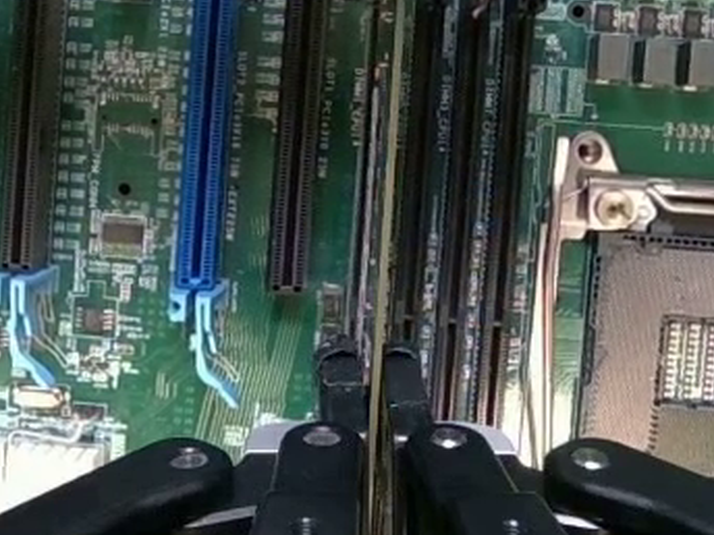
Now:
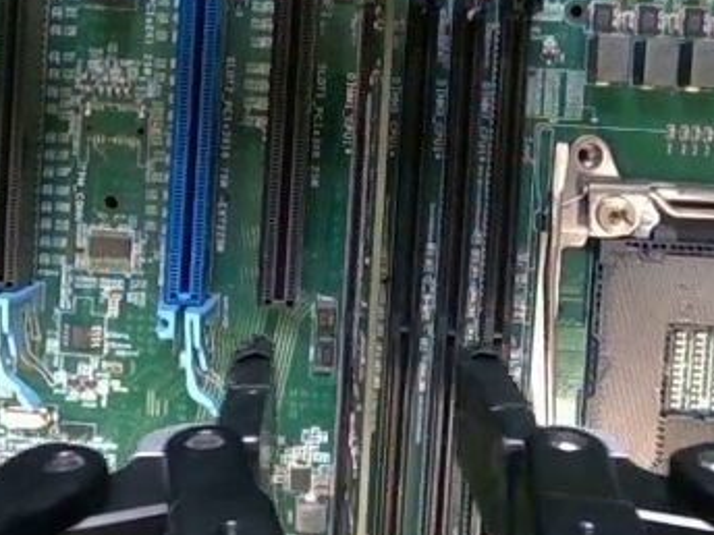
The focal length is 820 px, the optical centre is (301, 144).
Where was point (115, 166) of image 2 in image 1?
[128, 155]
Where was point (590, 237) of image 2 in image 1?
[589, 230]
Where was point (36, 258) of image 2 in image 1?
[51, 242]
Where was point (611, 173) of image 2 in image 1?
[610, 168]
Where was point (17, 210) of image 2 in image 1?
[34, 195]
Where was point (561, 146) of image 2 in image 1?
[562, 141]
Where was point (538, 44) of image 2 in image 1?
[541, 42]
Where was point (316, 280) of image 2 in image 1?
[322, 268]
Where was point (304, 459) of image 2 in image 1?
hidden
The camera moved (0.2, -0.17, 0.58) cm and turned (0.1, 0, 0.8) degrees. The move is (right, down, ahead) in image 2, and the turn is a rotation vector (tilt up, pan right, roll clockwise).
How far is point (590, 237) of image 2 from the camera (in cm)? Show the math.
Match in image 1: (589, 230)
Lens distortion: small
Corrected for the turn = (589, 230) rotated by (-0.1, 0, -0.8) degrees = (590, 227)
Parallax in y = 227 - 237 = -10 px
Pixels from centre = 227 - 144 = 83 px
Depth = (focal length * move down - pixels from centre * move ahead) / parallax = (820 * (-0.17) - 83 * 0.58) / (-10) = (-139.4 - 48.14) / (-10) = -187.54 / (-10) = 18.8 cm
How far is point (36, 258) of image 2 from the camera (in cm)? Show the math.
Match in image 1: (51, 242)
Lens distortion: small
Corrected for the turn = (51, 242) rotated by (-0.1, 0, -0.8) degrees = (52, 247)
Parallax in x = 52 - 36 = 16 px
Pixels from centre = 52 - 301 = -249 px
Depth = (focal length * move right - pixels from centre * move ahead) / parallax = (820 * 0.2 - (-249) * 0.58) / 16 = (164 - (-144.42)) / 16 = 308.42 / 16 = 19.3 cm
